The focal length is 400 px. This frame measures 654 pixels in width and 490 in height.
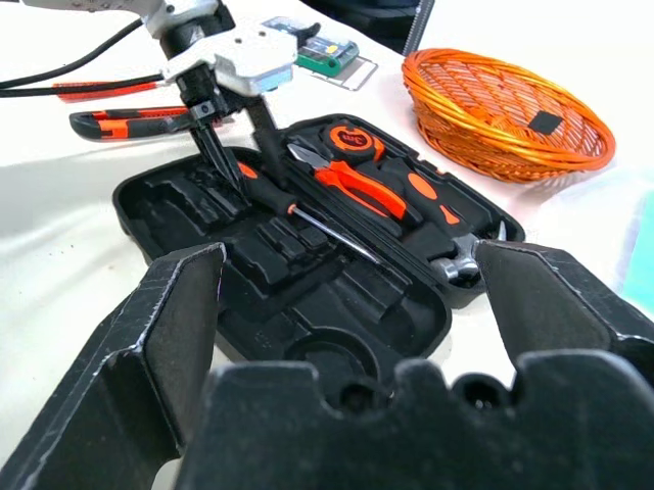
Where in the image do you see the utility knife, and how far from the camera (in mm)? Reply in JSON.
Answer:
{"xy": [128, 121], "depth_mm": 371}

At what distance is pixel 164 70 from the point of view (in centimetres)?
26.2

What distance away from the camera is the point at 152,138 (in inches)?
15.12

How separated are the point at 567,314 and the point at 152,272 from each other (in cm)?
7.3

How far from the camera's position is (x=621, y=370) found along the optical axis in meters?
0.048

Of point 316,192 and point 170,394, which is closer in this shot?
point 170,394

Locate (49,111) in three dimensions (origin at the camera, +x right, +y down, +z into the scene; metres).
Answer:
(-0.257, -0.125, 0.376)

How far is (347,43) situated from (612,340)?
65.3 centimetres

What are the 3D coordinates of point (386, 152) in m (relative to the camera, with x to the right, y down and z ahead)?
(0.068, -0.095, 0.417)

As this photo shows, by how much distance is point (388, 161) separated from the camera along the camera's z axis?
402 millimetres

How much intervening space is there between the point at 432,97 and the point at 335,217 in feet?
0.676

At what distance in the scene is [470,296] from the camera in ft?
0.968

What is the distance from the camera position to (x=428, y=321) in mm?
275

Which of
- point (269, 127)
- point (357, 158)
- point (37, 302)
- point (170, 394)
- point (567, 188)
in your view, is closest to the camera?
point (170, 394)

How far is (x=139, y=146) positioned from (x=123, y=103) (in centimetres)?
7.8

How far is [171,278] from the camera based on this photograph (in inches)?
2.78

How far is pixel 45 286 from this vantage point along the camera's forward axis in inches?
9.85

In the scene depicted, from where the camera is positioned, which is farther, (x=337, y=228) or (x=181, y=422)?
(x=337, y=228)
